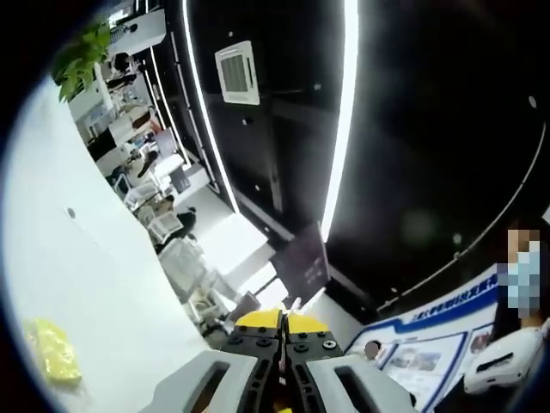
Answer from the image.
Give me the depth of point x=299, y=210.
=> The depth is 3.56 metres.
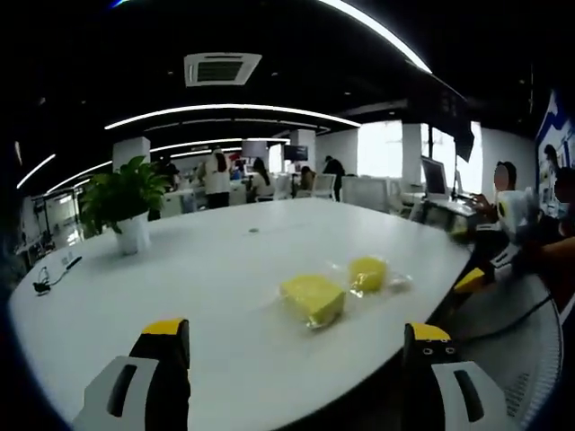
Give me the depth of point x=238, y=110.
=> The depth is 4.00 metres.
